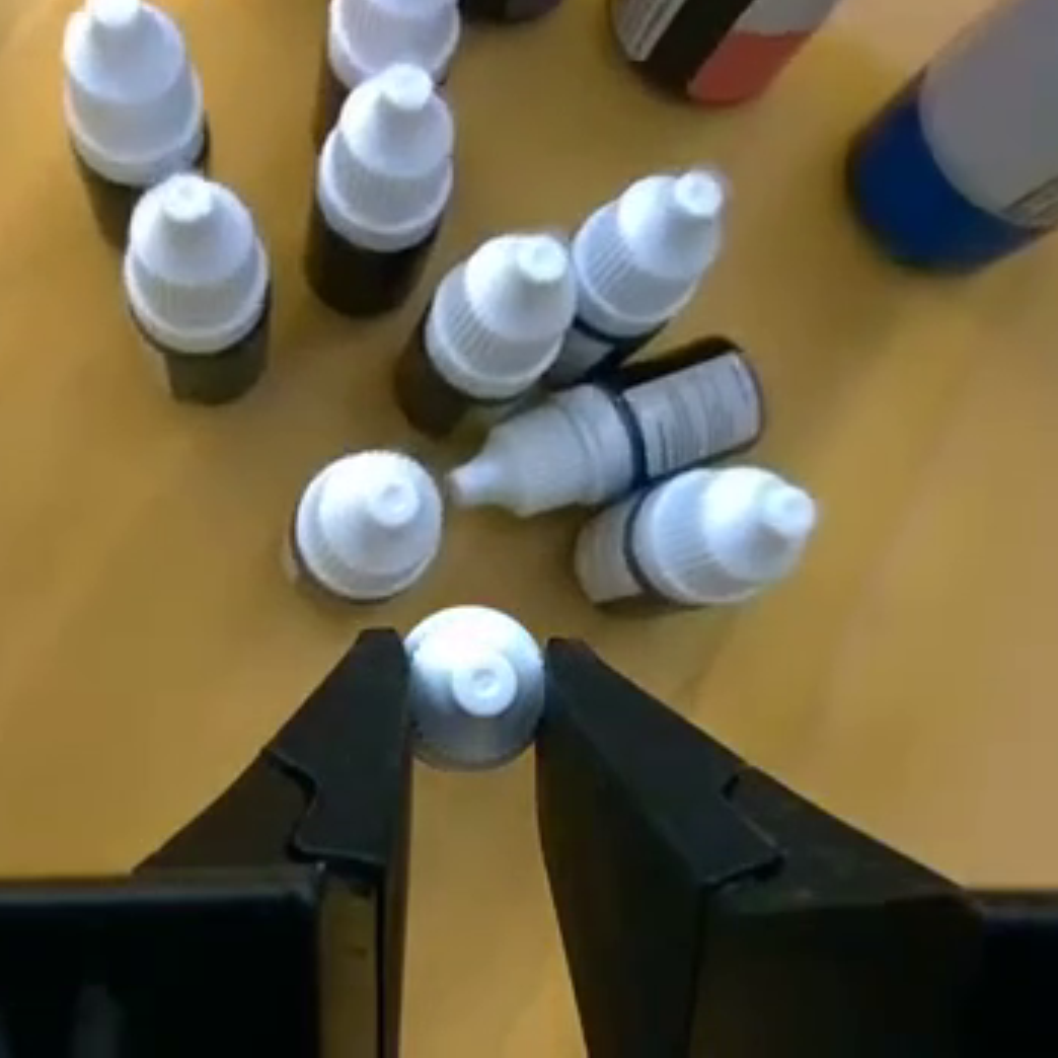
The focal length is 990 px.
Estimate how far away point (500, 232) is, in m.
0.165
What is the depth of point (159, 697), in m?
0.144
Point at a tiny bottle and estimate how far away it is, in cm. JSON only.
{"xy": [381, 202], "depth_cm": 12.5}
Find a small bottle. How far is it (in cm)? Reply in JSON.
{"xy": [193, 266], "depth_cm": 11.4}
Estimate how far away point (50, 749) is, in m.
0.141
